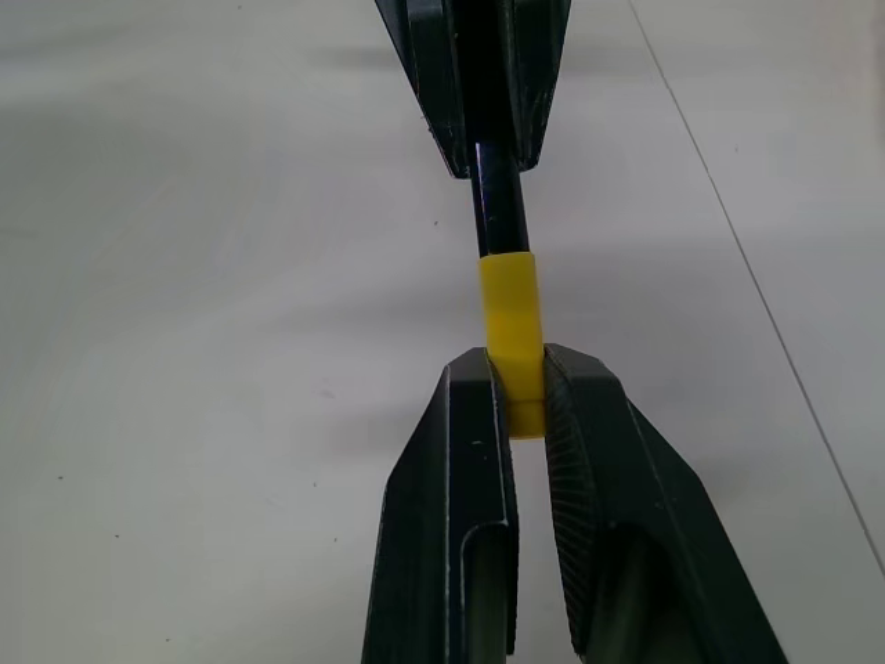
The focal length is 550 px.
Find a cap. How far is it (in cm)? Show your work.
Position in the image: (509, 339)
Endpoints: (506, 254), (525, 437)
Size in pixels = √((525 − 506)² + (437 − 254)²) = 184 px
Real size ≈ 3.1 cm
Distance = focal length × real size ÷ size in pixels = 550 × 3.1 ÷ 184 = 9.3 cm
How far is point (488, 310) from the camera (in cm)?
9.4
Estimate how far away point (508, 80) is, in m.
0.10
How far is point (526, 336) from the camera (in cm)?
9.2
